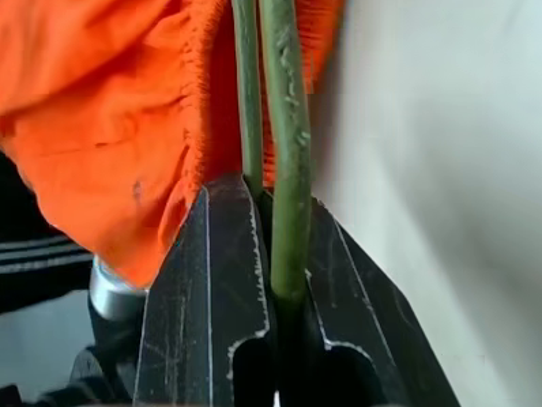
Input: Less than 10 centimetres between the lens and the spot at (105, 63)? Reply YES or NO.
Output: NO
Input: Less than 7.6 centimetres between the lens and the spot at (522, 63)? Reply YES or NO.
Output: NO
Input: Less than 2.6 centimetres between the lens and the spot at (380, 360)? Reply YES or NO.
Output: NO
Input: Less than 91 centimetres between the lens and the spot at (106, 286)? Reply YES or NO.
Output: YES
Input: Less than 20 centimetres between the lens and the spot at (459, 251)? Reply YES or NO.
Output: YES
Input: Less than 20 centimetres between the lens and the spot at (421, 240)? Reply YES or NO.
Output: YES
